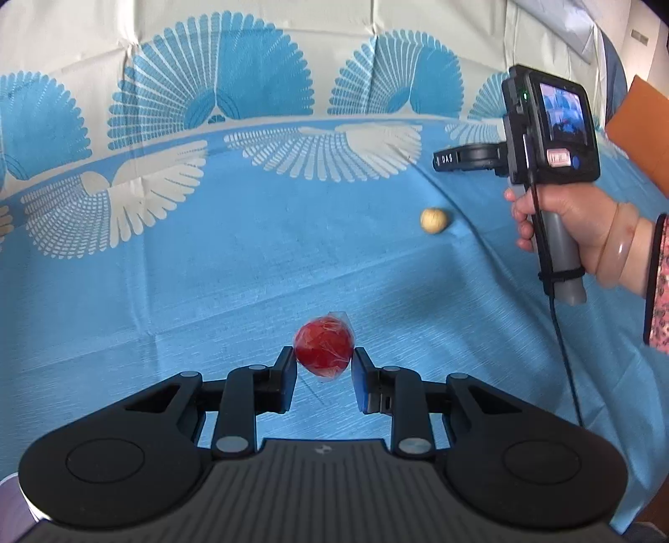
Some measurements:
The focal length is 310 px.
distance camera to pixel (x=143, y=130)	296 millimetres
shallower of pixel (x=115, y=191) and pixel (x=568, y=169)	Pixel (x=568, y=169)
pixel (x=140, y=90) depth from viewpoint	263 millimetres
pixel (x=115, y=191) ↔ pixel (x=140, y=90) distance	124 millimetres
